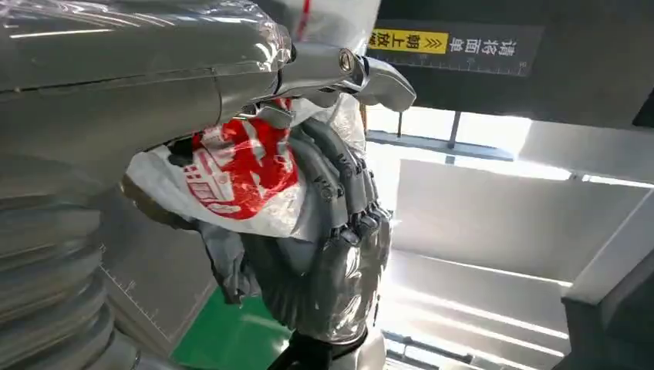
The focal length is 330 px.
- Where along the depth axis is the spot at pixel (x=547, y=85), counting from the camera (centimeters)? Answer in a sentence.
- The estimated depth of the spot at pixel (x=547, y=85) from the camera is 31.0 centimeters.
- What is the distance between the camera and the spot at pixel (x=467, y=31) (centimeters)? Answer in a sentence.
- The spot at pixel (x=467, y=31) is at a depth of 30.3 centimeters.
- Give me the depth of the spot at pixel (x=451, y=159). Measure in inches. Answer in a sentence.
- From where the picture was taken, the spot at pixel (x=451, y=159) is about 128.1 inches away.
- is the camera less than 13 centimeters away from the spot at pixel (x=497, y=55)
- no
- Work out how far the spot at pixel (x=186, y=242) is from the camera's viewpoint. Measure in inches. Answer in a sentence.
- The spot at pixel (x=186, y=242) lies at roughly 11.8 inches from the camera.
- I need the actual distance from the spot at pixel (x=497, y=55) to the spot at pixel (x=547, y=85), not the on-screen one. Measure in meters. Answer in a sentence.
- As the crow flies, the spot at pixel (x=497, y=55) to the spot at pixel (x=547, y=85) is 0.057 meters.
